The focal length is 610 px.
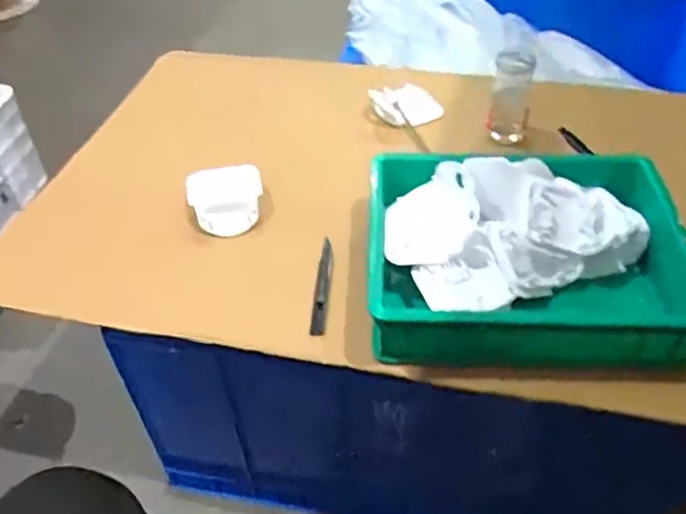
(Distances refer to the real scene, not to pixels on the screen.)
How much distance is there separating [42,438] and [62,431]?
0.100ft

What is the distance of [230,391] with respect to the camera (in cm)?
71.9

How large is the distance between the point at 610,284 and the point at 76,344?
0.916m

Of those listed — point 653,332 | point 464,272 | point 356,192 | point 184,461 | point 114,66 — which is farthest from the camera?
point 114,66

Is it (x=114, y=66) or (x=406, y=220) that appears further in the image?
(x=114, y=66)

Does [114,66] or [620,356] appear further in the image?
[114,66]

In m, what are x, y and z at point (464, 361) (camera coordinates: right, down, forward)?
(0.123, 0.106, 0.612)

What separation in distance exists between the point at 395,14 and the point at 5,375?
0.951 m

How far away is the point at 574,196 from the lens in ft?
2.162

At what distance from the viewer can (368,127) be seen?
893 mm

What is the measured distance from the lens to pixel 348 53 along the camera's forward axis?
1.114m

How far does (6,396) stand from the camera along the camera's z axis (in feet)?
3.568

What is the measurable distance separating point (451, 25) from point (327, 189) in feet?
1.637

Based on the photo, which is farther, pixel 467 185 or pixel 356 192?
pixel 356 192

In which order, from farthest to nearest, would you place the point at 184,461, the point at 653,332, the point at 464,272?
the point at 184,461 > the point at 464,272 > the point at 653,332

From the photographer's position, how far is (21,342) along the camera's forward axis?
1.174m

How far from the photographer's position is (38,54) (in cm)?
218.4

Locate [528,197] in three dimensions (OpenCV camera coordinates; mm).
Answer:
(209, -67, 676)

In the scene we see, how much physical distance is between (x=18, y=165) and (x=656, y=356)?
1.174 meters

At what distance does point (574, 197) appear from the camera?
659mm

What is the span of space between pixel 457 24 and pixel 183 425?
831mm

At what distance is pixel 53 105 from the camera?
88.31 inches

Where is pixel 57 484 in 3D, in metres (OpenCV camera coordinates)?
(-0.264, 0.212, 0.581)
